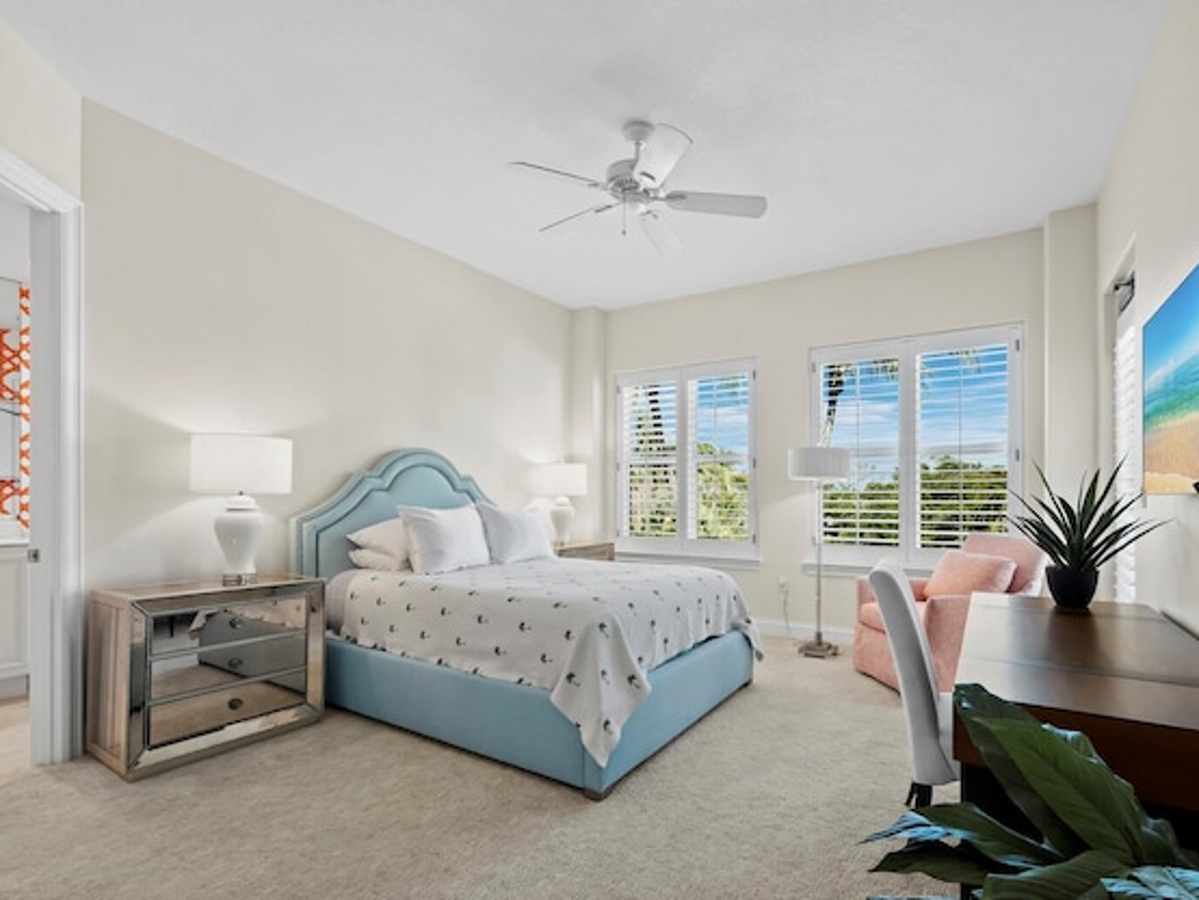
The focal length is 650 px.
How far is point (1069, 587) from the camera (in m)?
2.35
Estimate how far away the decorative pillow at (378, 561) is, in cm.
370.9
